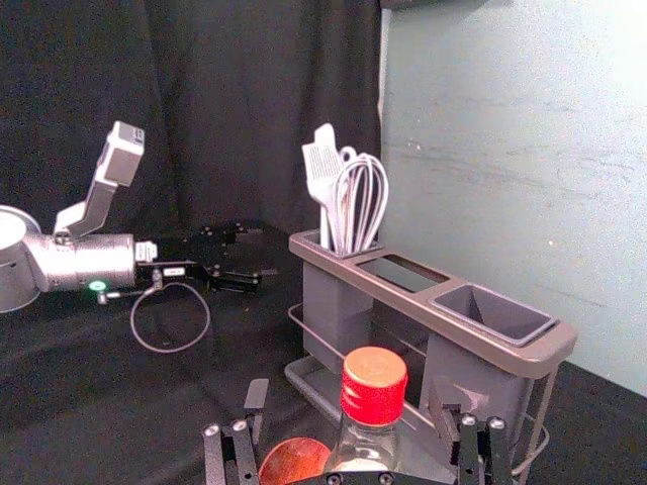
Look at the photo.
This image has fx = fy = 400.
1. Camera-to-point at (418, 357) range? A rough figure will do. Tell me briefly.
Depth: 0.47 meters.
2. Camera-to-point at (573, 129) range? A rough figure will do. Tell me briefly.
Depth: 0.67 meters.
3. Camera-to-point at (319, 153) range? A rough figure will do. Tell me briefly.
Depth: 0.34 meters.
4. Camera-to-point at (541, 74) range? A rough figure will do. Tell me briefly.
Depth: 0.69 meters.
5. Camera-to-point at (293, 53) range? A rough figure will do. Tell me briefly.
Depth: 0.86 meters.
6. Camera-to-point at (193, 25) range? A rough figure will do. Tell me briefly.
Depth: 0.76 meters.
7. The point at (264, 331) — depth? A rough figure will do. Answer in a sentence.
The camera is 0.50 meters from the point at (264, 331).
